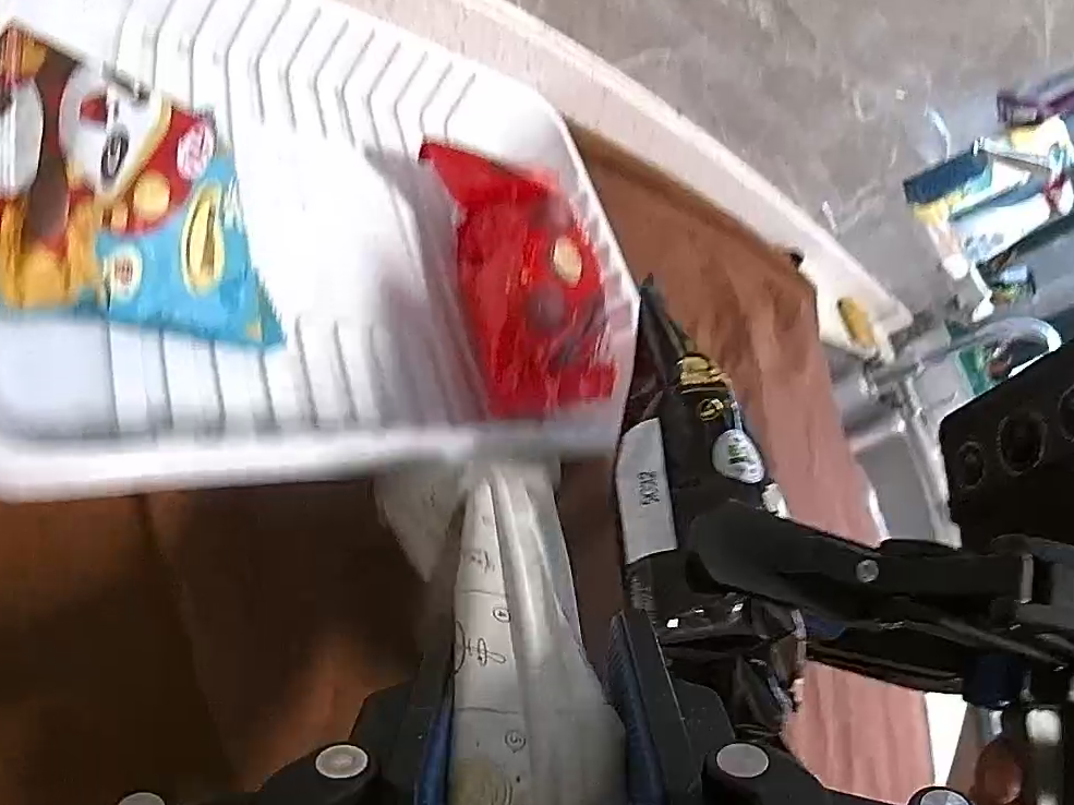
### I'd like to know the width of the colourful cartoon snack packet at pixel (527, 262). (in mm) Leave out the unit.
59

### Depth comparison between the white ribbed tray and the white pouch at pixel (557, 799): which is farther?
white ribbed tray

